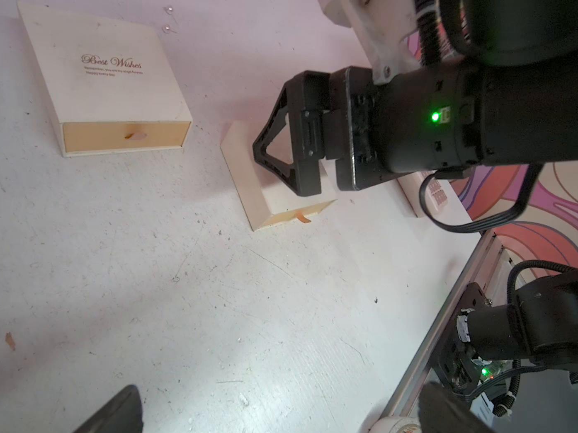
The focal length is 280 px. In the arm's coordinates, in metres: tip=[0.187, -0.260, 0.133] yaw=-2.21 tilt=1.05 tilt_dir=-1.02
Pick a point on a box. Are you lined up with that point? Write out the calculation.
Box: pixel (115, 104)
Spot straight below the gripper: (179, 399)
Gap right in the image ≈ -0.081 m
Gap up in the image ≈ 0.175 m
Image right, in the arm's axes = (cos(yaw), sin(yaw)) = (cos(-2.21), sin(-2.21)) = (-0.597, -0.803)
Image up, in the arm's axes = (-sin(yaw), cos(yaw)) = (0.803, -0.597)
Move = gap right * image right + gap up * image up = -0.081 * (-0.597, -0.803) + 0.175 * (0.803, -0.597) = (0.189, -0.039) m
Goal = tip + move = (0.187, -0.260) + (0.189, -0.039) = (0.376, -0.299) m
Distance to move = sqrt(0.189^2 + (-0.039)^2) = 0.193 m
Lined up (within 0.02 m)? 0.193 >= 0.02, so no
